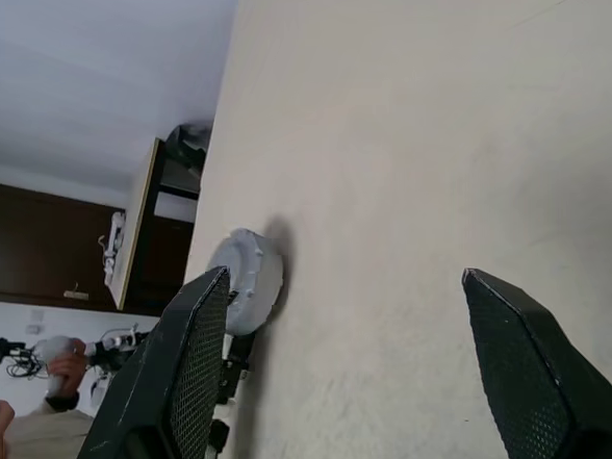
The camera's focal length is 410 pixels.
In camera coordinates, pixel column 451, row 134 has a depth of 188 millimeters.
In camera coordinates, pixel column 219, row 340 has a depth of 91 millimeters.
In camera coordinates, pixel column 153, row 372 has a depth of 67 millimeters.
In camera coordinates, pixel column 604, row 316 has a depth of 121 millimeters.
